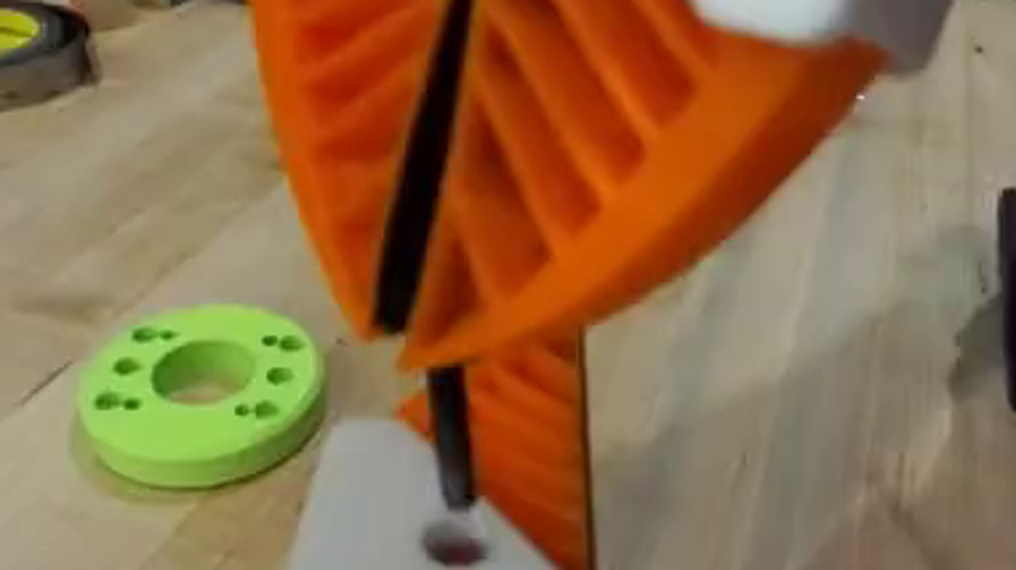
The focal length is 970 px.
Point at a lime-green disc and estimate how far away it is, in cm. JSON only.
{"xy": [204, 384], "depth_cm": 39.3}
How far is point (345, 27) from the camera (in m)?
0.139
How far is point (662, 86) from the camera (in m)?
0.109
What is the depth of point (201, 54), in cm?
63.2
